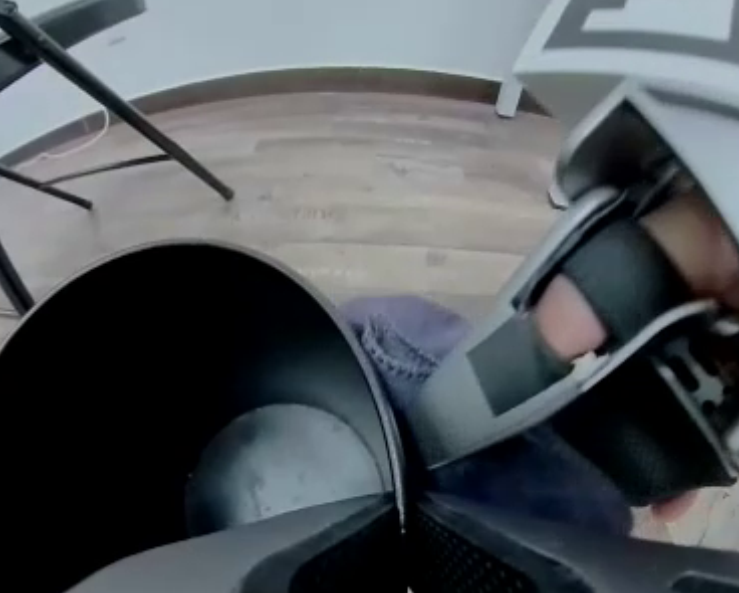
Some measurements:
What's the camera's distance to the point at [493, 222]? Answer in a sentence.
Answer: The image puts the point at [493, 222] at a depth of 548 mm.
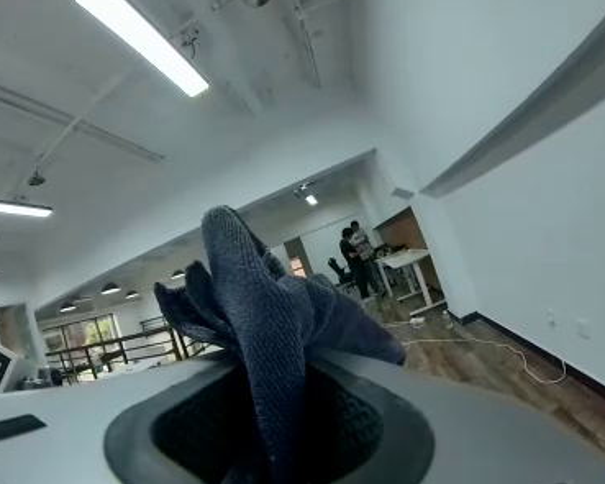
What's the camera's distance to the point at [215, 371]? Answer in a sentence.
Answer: The image puts the point at [215, 371] at a depth of 80 mm.
